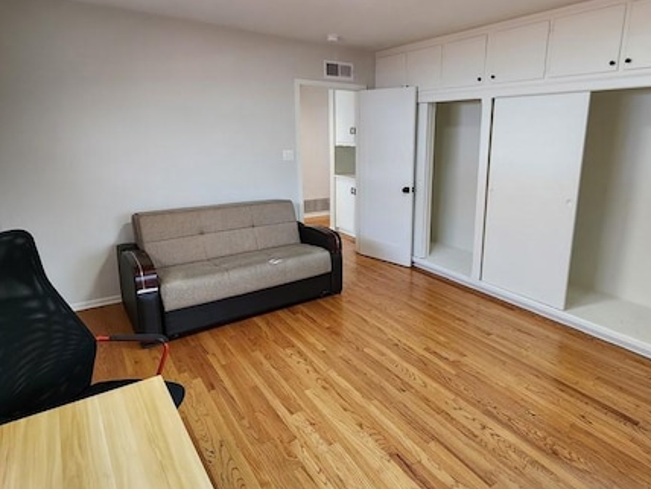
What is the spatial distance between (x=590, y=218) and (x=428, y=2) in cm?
232

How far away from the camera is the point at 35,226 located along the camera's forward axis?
3.53 metres

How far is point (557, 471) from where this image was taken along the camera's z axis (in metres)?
1.74

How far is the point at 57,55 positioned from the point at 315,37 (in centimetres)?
211

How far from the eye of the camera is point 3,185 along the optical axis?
3381mm

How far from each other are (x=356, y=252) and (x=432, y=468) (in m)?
3.49

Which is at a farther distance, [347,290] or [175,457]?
[347,290]

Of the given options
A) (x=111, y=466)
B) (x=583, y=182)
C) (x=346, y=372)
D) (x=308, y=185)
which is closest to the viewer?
(x=111, y=466)

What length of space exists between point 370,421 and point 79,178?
2.99 m

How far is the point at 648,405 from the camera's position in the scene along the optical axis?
208 cm

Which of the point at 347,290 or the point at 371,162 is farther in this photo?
the point at 371,162

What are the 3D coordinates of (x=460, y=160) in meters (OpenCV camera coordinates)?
(1.58, -0.98, 4.42)

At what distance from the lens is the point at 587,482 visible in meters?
1.67

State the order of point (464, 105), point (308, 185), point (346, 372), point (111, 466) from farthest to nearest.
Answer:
point (308, 185) → point (464, 105) → point (346, 372) → point (111, 466)

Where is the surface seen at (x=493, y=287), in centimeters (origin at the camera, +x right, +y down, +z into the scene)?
(161, 40, 361)

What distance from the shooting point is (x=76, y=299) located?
3790mm

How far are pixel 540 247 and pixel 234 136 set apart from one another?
9.96 feet

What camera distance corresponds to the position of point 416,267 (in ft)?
14.8

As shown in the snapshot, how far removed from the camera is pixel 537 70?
114 inches

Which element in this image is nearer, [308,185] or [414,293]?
[414,293]

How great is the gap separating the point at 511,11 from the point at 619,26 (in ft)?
2.58

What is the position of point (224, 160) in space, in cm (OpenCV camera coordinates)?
(-94, -83, 410)

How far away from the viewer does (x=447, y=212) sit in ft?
15.7
